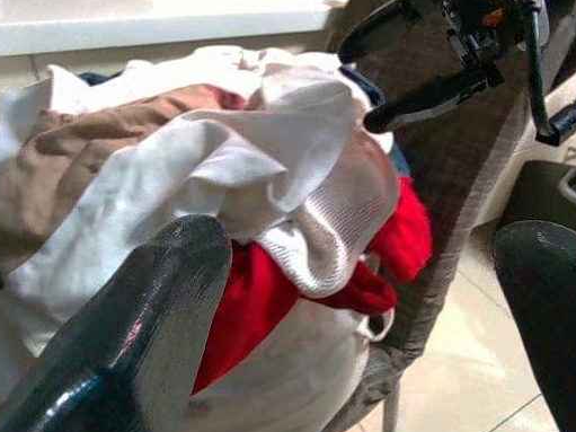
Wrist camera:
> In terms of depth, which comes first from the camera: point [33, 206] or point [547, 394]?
point [547, 394]
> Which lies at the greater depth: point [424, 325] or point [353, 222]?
point [424, 325]
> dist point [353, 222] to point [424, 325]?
about 0.356 m
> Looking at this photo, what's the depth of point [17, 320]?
about 0.280 m
